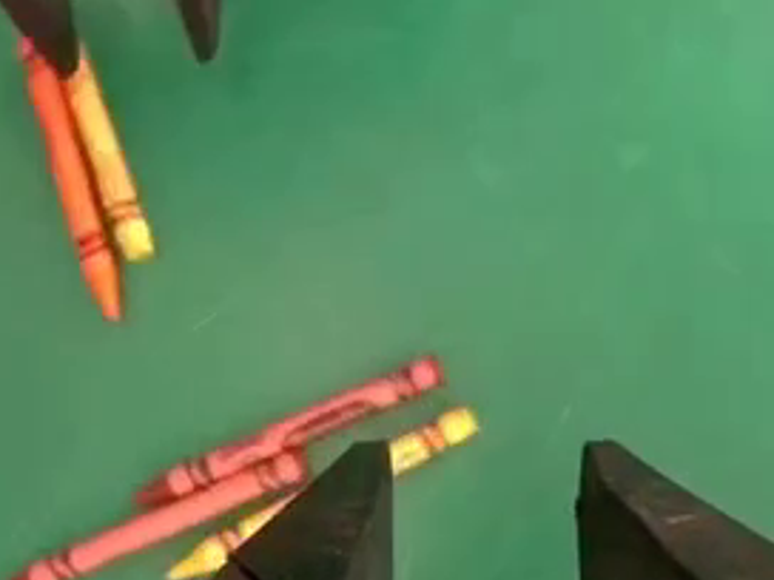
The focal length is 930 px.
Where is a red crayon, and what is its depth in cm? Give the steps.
Position in the image: (416, 376)
Endpoints: (135, 499), (441, 367)
Size in the image = √((441 - 135)² + (499 - 367)²) = 333 px
Actual size ≈ 9.1 cm
Distance from the camera = focal length · actual size / size in the image = 930 · 9.1 / 333 = 25.4 cm
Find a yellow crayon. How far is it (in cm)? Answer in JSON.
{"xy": [416, 444], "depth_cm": 24.9}
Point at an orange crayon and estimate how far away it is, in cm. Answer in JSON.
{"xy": [44, 83], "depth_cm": 27.4}
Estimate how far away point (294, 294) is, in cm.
26.5
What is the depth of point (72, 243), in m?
0.27
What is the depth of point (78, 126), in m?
0.27
